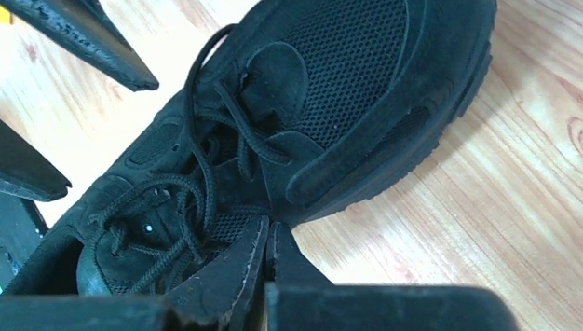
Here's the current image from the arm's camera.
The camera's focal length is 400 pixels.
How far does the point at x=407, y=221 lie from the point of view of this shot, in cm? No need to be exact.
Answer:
20 centimeters
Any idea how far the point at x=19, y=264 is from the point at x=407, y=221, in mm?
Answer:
417 millimeters
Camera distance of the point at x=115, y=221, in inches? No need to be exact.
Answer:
6 inches
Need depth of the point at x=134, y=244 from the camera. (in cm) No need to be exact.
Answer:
16 centimeters
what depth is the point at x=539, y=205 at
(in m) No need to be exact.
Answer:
0.17 meters
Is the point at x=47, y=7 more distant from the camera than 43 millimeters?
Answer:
yes
